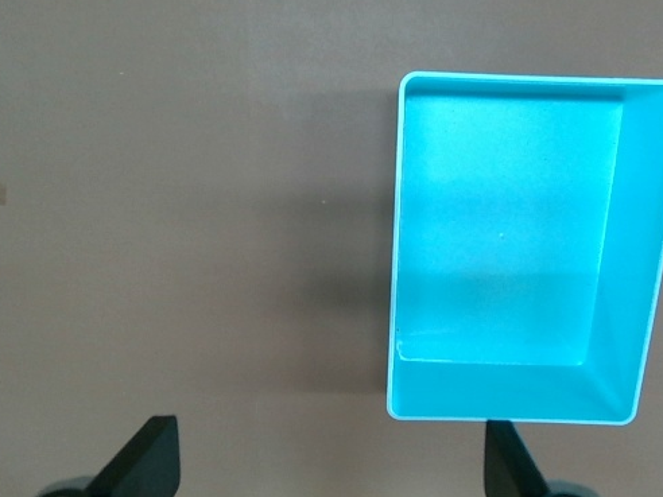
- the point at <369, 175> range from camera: 54 cm
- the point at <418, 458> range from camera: 62 cm
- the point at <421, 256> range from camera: 56 cm
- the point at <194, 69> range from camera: 52 cm
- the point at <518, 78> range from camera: 41 cm
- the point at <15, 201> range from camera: 58 cm
